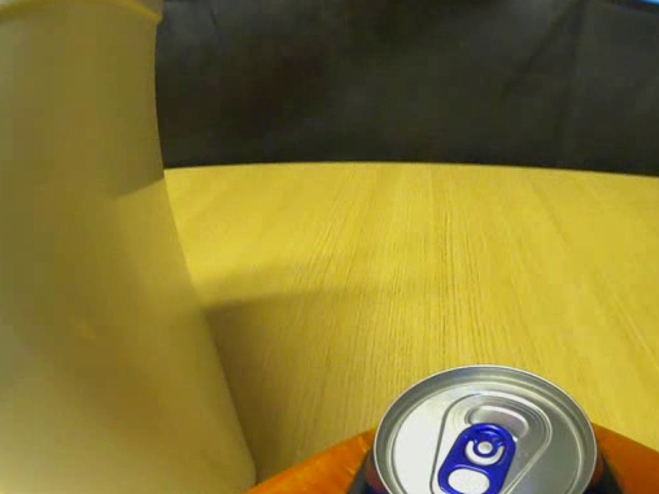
1. The pop can near column 487, row 460 nearer to the lens than the table near column 568, row 279?
yep
2. Pixel column 302, row 287 nearer to the lens than pixel column 293, row 55?
yep
3. Pixel column 658, row 371 nearer to the lens than pixel column 627, row 191?
yep
4. Pixel column 383, row 402 nearer to the lens than pixel column 330, row 174?
yep
